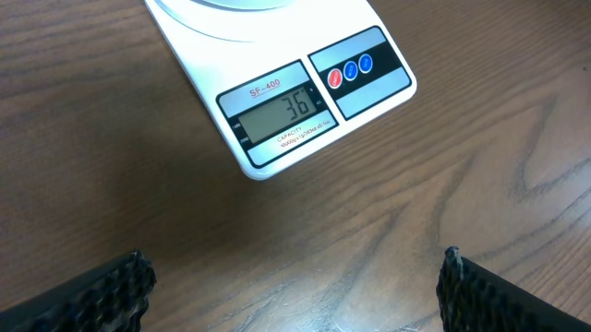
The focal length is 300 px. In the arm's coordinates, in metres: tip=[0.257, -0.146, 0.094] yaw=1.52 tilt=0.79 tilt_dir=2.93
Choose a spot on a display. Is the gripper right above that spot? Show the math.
Display: pixel (292, 106)
Where the gripper would land: (269, 269)
Offset right in the image ≈ 0.009 m
Offset up in the image ≈ 0.106 m
Image right, in the arm's axes = (cos(yaw), sin(yaw)) = (cos(1.52), sin(1.52)) = (0.051, 0.999)
Image up, in the arm's axes = (-sin(yaw), cos(yaw)) = (-0.999, 0.051)
Move = offset right * image right + offset up * image up = 0.009 * (0.051, 0.999) + 0.106 * (-0.999, 0.051) = (-0.105, 0.014) m
Target = tip + move = (0.257, -0.146) + (-0.105, 0.014) = (0.152, -0.132) m
Length of the move = sqrt((-0.105)^2 + 0.014^2) = 0.106 m
Lined up (within 0.02 m)? 0.106 >= 0.02, so no
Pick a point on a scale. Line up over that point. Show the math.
Scale: pixel (294, 64)
Where the gripper would land: (269, 269)
Offset right in the image ≈ 0.009 m
Offset up in the image ≈ 0.137 m
Image right, in the arm's axes = (cos(yaw), sin(yaw)) = (cos(1.52), sin(1.52)) = (0.051, 0.999)
Image up, in the arm's axes = (-sin(yaw), cos(yaw)) = (-0.999, 0.051)
Move = offset right * image right + offset up * image up = 0.009 * (0.051, 0.999) + 0.137 * (-0.999, 0.051) = (-0.136, 0.016) m
Target = tip + move = (0.257, -0.146) + (-0.136, 0.016) = (0.121, -0.130) m
Length of the move = sqrt((-0.136)^2 + 0.016^2) = 0.137 m
Already lined up (within 0.02 m)? 0.137 >= 0.02, so no
